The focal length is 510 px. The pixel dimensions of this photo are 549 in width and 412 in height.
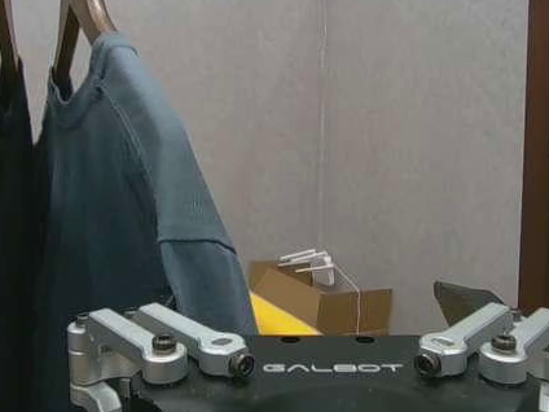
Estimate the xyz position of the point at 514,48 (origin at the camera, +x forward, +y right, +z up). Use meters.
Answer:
(1.205, 0.592, 0.388)

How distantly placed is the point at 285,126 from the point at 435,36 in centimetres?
94.4

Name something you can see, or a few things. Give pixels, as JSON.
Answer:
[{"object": "jacket", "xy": [148, 204]}]

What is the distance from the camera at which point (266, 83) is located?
217.0 cm

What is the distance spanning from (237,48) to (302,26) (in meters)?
0.330

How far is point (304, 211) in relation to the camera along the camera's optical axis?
2254mm

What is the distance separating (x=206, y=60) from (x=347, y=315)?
3.804 ft

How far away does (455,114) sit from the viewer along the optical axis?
1341 millimetres

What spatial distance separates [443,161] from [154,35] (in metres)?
1.238

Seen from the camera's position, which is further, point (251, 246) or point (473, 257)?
point (251, 246)

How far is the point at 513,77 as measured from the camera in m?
1.210

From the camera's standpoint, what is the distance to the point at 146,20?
1.953 metres

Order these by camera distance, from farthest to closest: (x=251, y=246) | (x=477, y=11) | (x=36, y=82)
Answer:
(x=251, y=246) → (x=36, y=82) → (x=477, y=11)

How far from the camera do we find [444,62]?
1.359 meters

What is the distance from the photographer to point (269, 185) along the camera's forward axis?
2.215 meters

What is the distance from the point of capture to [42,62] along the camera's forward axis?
1.808 meters

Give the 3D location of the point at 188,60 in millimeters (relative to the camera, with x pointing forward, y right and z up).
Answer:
(2032, -347, 591)
